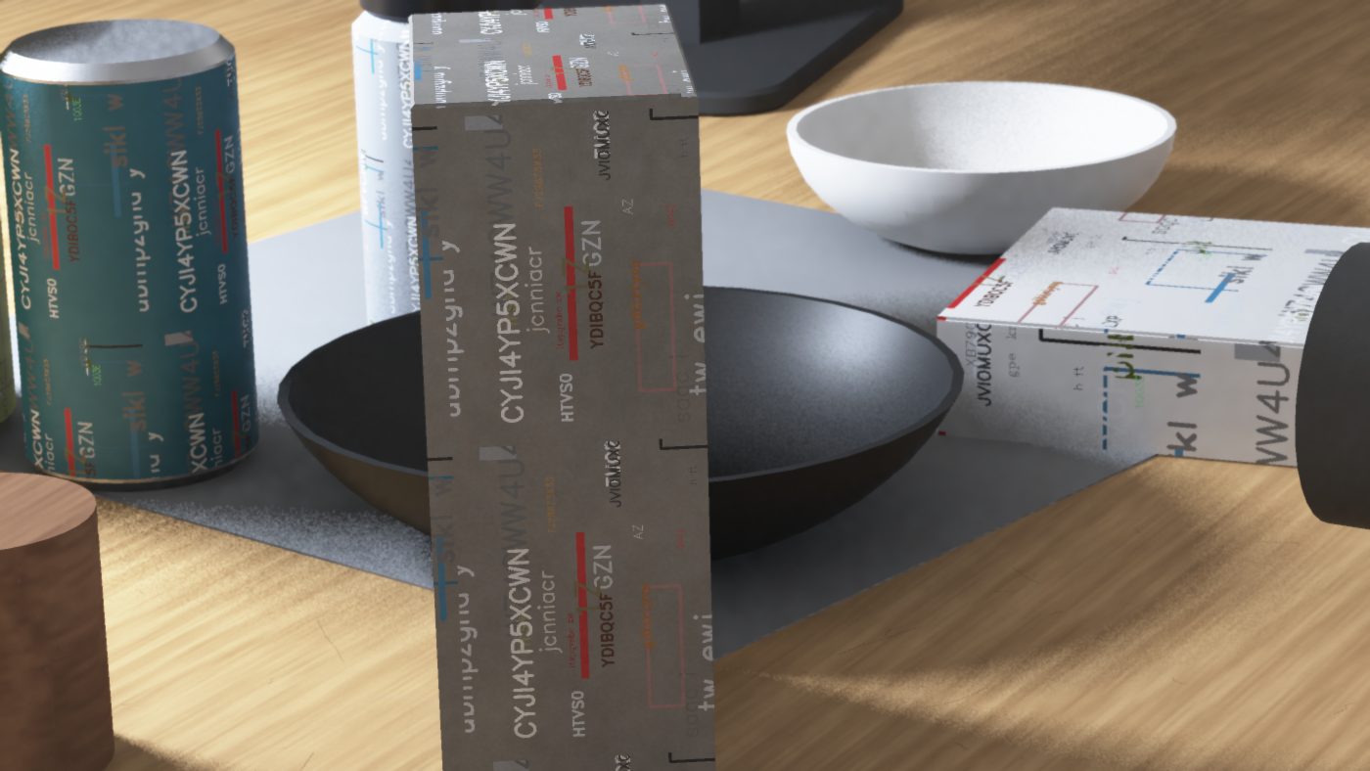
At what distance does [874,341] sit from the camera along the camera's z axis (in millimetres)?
1092

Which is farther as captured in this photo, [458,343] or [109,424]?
[109,424]

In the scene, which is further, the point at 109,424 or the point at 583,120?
the point at 109,424

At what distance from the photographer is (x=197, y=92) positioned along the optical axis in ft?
3.488

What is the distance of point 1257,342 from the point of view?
42.47 inches

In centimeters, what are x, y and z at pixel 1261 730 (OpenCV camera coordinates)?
(13.4, 8.0, 90.5)

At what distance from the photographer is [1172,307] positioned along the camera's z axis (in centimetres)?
111.1

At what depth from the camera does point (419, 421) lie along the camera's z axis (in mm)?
1090

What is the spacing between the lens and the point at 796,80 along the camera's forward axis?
1.526 metres

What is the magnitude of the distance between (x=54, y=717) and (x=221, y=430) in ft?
0.718

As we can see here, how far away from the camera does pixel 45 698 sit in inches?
34.65

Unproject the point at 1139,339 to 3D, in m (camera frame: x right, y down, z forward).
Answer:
(0.127, -0.013, 1.089)

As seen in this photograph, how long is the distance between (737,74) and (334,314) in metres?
0.321

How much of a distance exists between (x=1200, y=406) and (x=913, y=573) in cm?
12.2

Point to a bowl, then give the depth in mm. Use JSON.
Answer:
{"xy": [978, 142], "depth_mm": 1376}

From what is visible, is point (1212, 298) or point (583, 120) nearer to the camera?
point (583, 120)

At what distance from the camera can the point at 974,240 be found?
1280 mm

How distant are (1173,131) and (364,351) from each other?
338 millimetres
